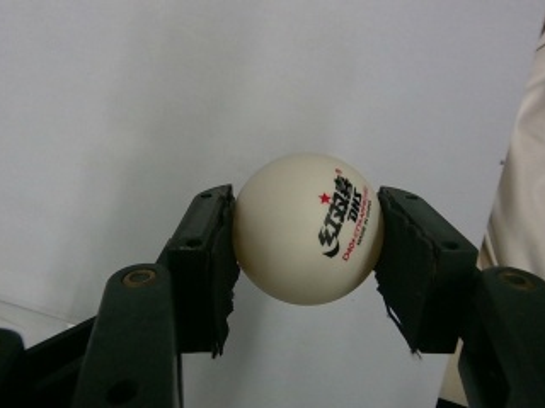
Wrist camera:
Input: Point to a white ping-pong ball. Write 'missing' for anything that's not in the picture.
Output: (307, 228)
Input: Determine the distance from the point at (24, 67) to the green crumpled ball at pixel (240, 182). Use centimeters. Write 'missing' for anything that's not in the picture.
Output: missing
